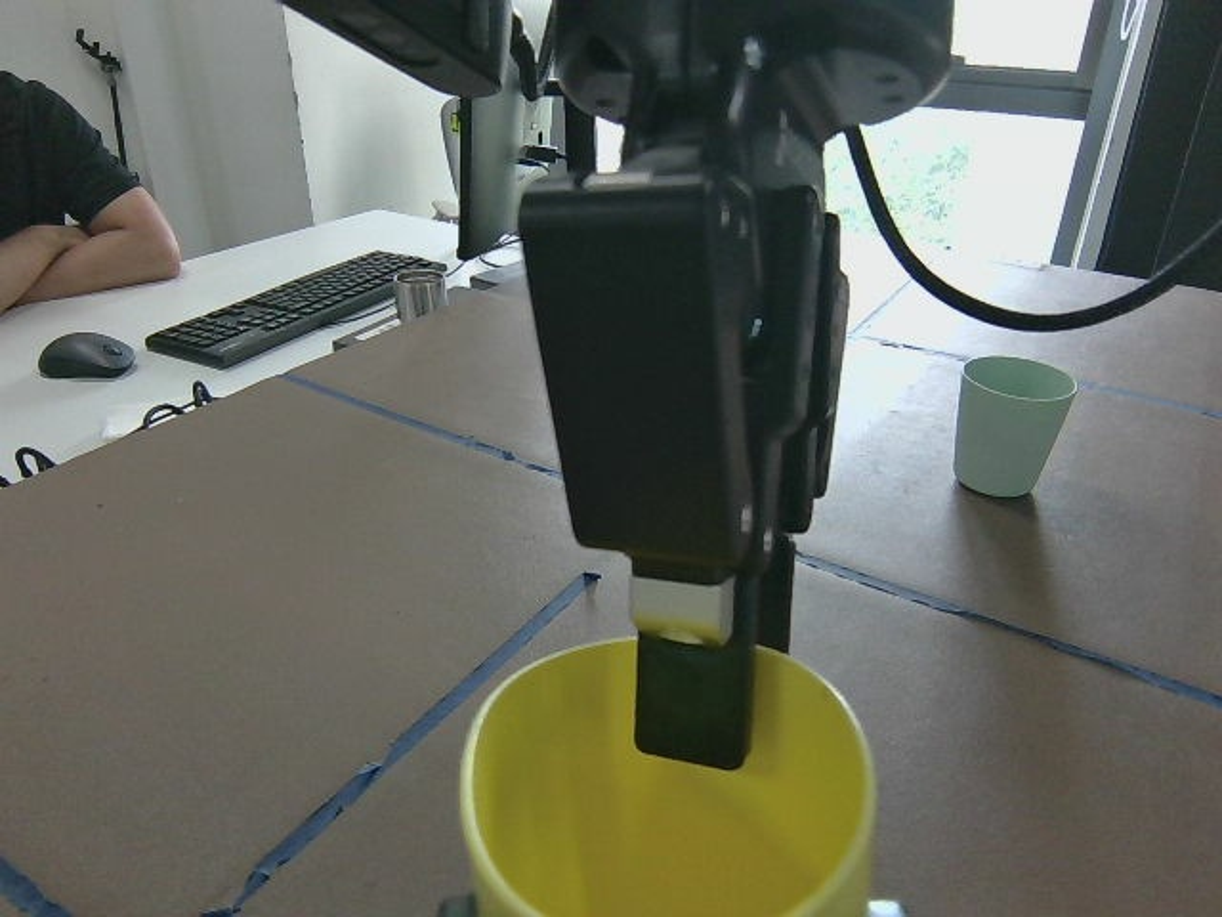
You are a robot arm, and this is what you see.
[request] Need to know how long the green cup at (1016, 400) is before moving on.
[A] 2.1 cm
[B] 9.8 cm
[C] 4.6 cm
[reply] B
